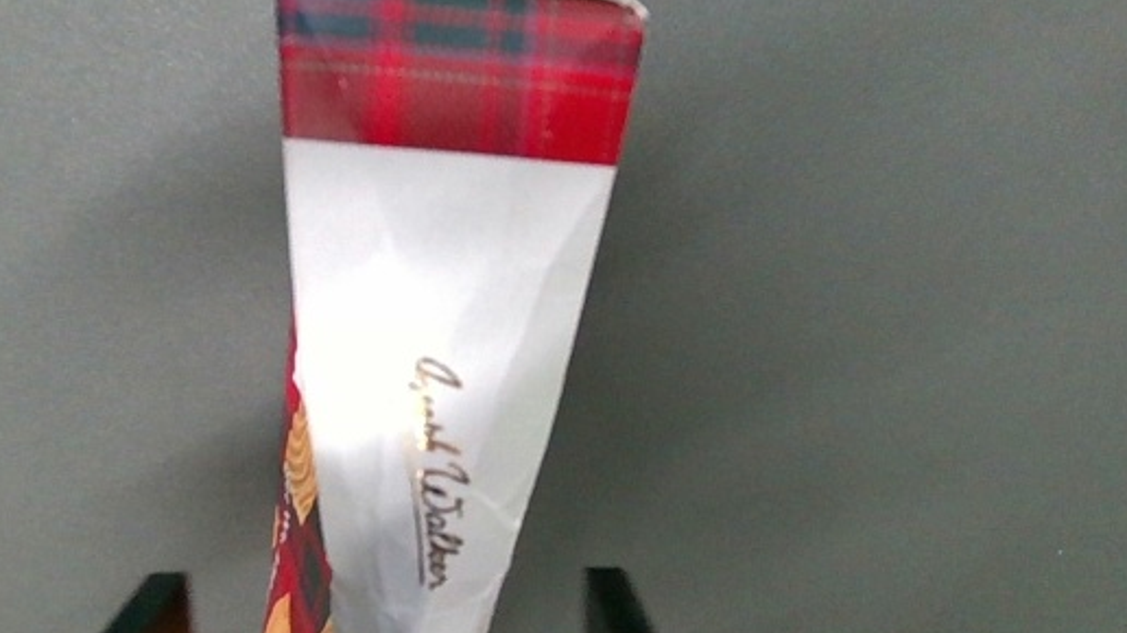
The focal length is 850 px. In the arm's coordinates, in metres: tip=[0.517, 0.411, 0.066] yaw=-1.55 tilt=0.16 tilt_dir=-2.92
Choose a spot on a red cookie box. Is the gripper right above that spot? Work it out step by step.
Red cookie box: pixel (437, 378)
Where the gripper would land: (380, 592)
Error right in the image ≈ 0.011 m
Error up in the image ≈ 0.061 m
Image right, in the arm's axes = (cos(yaw), sin(yaw)) = (cos(-1.55), sin(-1.55)) = (0.021, -1.000)
Image up, in the arm's axes = (-sin(yaw), cos(yaw)) = (1.000, 0.021)
Move = error right × image right + error up × image up = 0.011 × (0.021, -1.000) + 0.061 × (1.000, 0.021) = (0.061, -0.010) m
New position = tip + move = (0.517, 0.411) + (0.061, -0.010) = (0.578, 0.401) m
Length of the move = √(0.061² + (-0.010)²) = 0.062 m
Lined up (within 0.02 m)? 0.062 ≥ 0.02, so no
